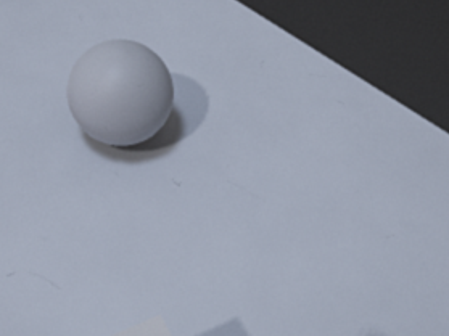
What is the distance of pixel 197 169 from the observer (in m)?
0.377

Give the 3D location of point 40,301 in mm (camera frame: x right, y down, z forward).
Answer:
(-84, 61, 313)

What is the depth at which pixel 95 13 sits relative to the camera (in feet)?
1.485

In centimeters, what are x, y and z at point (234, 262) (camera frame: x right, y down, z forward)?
(0.5, 4.7, 34.0)

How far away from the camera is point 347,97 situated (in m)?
0.433

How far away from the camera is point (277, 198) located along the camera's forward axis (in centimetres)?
37.1

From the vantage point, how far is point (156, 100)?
34.9cm

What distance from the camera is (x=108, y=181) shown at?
0.363 meters

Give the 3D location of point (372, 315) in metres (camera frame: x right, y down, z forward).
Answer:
(0.072, 0.072, 0.331)

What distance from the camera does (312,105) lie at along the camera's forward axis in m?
0.423

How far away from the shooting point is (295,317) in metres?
0.325

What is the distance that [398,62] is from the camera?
1.988 m
